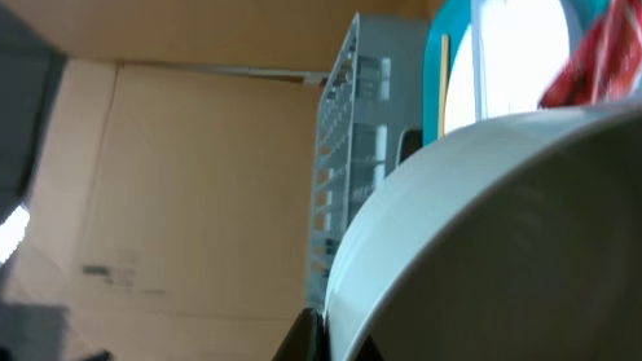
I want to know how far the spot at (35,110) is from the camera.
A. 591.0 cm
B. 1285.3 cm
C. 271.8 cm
C
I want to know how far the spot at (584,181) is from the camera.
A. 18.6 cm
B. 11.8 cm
B
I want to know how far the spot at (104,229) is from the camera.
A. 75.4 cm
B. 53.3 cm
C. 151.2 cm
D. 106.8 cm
D
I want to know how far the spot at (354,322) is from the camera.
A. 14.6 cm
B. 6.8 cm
B
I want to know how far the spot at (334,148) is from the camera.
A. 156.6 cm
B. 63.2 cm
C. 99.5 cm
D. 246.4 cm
C
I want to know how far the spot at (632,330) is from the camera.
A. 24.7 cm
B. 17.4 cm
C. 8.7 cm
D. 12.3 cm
D
